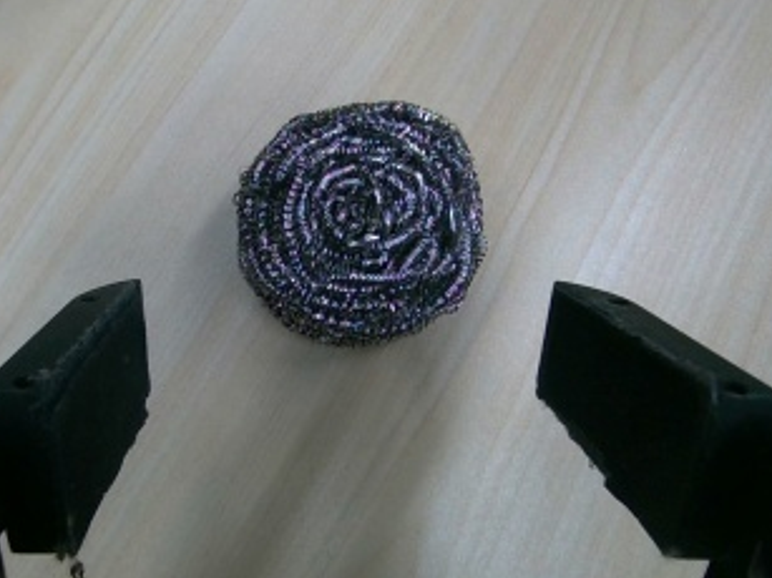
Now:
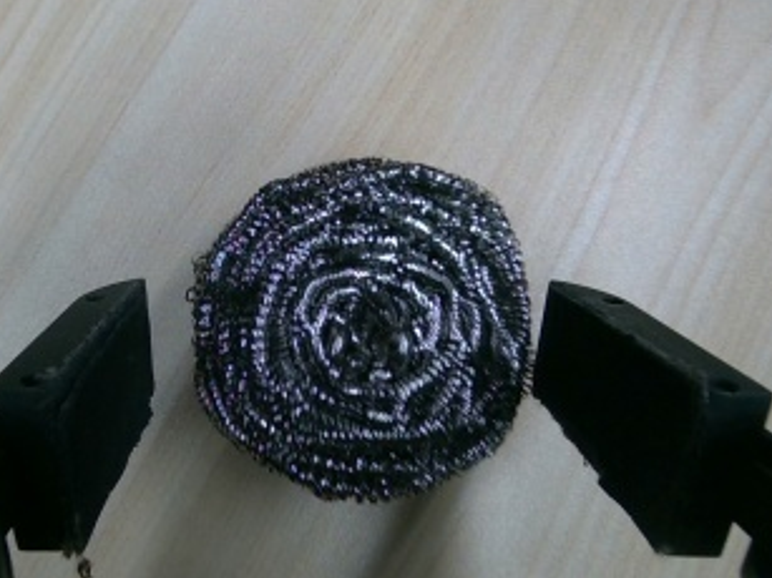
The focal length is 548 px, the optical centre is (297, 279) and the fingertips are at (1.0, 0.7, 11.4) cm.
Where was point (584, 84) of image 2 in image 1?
[538, 74]
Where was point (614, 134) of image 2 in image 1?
[561, 111]
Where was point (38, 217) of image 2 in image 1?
[116, 164]
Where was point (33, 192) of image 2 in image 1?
[114, 144]
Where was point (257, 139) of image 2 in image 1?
[286, 109]
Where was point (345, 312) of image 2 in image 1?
[348, 195]
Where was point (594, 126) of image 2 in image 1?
[545, 105]
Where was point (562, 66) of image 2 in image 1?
[520, 61]
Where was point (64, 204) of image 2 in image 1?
[136, 155]
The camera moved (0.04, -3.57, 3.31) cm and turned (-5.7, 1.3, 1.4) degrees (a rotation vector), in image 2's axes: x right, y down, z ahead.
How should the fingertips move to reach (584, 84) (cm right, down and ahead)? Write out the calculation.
In image 1: (538, 74)
Lens distortion: small
With the camera's turn undone = (538, 74) rotated by (5.7, -1.3, -1.4) degrees = (528, 6)
Shift in y = 6 - 84 = -78 px
Pixels from centre = 6 - 279 = -273 px
Depth = (focal length * move down - pixels from centre * move ahead) / shift = (548 * (-3.57) - (-273) * 3.31) / (-78) = (-1956.36 - (-903.63)) / (-78) = -1052.73 / (-78) = 13.5 cm
Right of the camera = (x - centre x) * depth / focal length = (584 - 297) * 13.5 / 548 = 7.1 cm
Down from the camera = (y - centre y) * depth / focal length = (84 - 279) * 13.5 / 548 = -4.8 cm
Offset = (right, down, depth) - fingertips = (7.1, -4.8, 13.5) - (1.0, 0.7, 11.4) = (6.1, -5.5, 2.1) cm
Between the fingers? no
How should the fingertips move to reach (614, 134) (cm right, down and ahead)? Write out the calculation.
In image 1: (561, 111)
Lens distortion: small
With the camera's turn undone = (561, 111) rotated by (5.7, -1.3, -1.4) degrees = (550, 45)
Shift in y = 45 - 134 = -89 px
Pixels from centre = 45 - 279 = -234 px
Depth = (focal length * move down - pixels from centre * move ahead) / shift = (548 * (-3.57) - (-234) * 3.31) / (-89) = (-1956.36 - (-774.54)) / (-89) = -1181.82 / (-89) = 13.3 cm
Right of the camera = (x - centre x) * depth / focal length = (614 - 297) * 13.3 / 548 = 7.7 cm
Down from the camera = (y - centre y) * depth / focal length = (134 - 279) * 13.3 / 548 = -3.5 cm
Offset = (right, down, depth) - fingertips = (7.7, -3.5, 13.3) - (1.0, 0.7, 11.4) = (6.7, -4.2, 1.9) cm
Between the fingers? no
